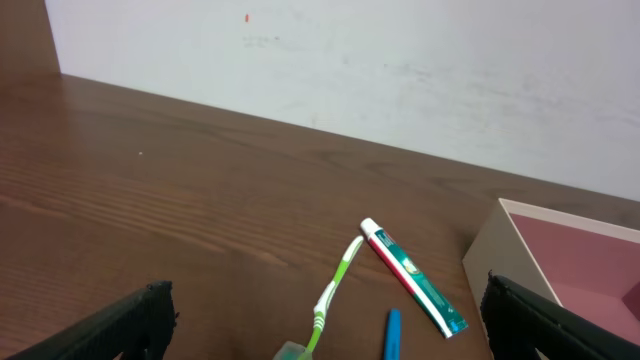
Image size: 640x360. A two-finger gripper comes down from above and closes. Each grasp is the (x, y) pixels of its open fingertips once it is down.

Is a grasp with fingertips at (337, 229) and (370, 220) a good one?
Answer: No

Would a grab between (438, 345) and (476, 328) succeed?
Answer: No

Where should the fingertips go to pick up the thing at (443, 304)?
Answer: [[377, 276], [425, 270]]

